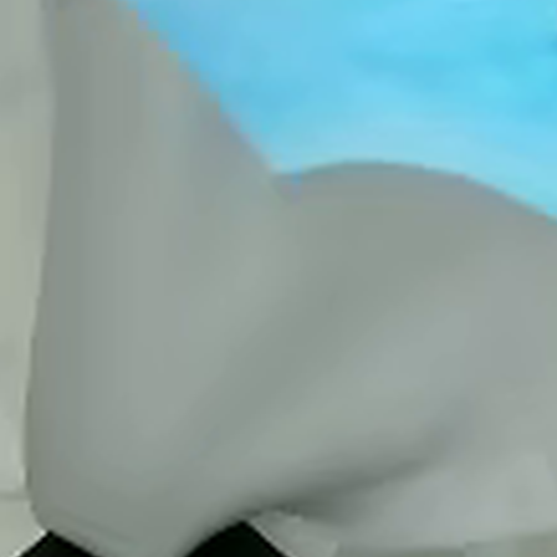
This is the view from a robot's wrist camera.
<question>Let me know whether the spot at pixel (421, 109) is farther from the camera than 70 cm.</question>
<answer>No.</answer>
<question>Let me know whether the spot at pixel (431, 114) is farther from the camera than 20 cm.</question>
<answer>Yes.</answer>
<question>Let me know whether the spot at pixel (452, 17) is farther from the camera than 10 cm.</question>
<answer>Yes.</answer>
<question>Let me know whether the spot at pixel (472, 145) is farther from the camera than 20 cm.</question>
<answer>Yes.</answer>
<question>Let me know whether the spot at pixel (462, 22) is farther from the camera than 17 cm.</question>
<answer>Yes.</answer>
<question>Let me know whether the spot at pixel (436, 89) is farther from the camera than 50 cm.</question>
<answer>No.</answer>
